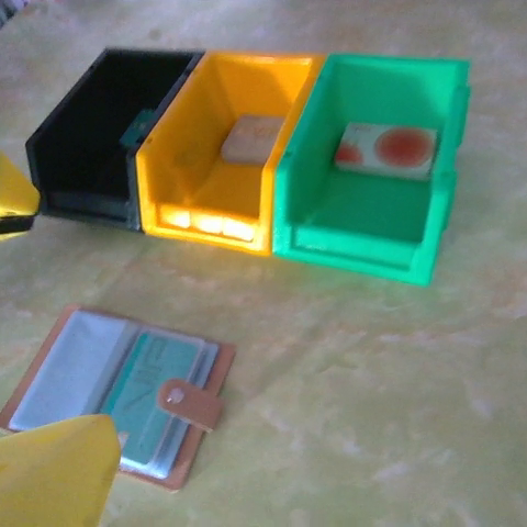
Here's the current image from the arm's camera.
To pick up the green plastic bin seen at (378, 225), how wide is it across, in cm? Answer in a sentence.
The true width of the green plastic bin seen at (378, 225) is 12.2 centimeters.
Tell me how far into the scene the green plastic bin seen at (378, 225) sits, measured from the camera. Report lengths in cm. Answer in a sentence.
The distance from the camera to the green plastic bin seen at (378, 225) is 36.2 centimeters.
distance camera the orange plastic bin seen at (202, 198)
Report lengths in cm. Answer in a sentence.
The orange plastic bin seen at (202, 198) appears at a camera distance of 40.5 centimeters.
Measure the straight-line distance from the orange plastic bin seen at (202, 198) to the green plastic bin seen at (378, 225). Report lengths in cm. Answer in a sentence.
The distance separating the orange plastic bin seen at (202, 198) and the green plastic bin seen at (378, 225) is roughly 16.9 centimeters.
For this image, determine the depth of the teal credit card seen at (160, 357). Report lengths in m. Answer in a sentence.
The teal credit card seen at (160, 357) sits 0.323 meters from the camera.
